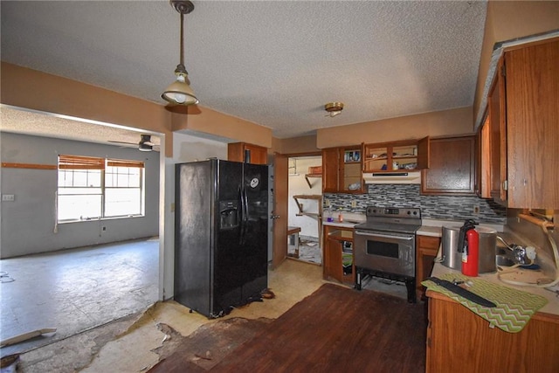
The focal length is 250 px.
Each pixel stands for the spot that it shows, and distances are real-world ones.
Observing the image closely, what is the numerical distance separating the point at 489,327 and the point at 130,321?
3077 mm

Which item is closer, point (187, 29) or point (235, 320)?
point (187, 29)

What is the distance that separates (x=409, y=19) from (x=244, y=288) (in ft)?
9.87

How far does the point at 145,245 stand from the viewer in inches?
241

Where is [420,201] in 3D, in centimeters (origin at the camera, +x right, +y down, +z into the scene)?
(202, 21, 358)

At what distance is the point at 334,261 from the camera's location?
12.3 feet

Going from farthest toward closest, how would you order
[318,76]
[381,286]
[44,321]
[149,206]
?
[149,206]
[381,286]
[44,321]
[318,76]

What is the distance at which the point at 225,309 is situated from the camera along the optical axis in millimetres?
2852

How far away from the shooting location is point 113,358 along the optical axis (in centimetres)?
209

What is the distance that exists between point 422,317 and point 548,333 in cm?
172

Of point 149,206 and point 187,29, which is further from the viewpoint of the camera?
point 149,206

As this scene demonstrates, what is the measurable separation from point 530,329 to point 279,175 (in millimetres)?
3712

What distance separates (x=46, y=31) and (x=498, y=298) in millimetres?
3128

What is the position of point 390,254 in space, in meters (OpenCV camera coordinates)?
(1.42, 0.87, 3.18)

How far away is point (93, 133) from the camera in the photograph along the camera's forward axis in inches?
187

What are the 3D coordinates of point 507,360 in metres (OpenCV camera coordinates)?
(1.15, 0.88, 1.26)

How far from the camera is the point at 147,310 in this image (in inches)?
113

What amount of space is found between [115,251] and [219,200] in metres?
4.25

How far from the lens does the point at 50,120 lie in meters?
3.82

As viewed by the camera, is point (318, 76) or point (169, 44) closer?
point (169, 44)

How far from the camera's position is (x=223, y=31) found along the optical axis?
157cm

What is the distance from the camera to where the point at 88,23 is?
1519 millimetres

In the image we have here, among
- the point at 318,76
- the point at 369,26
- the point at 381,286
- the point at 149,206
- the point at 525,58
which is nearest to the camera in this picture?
the point at 525,58
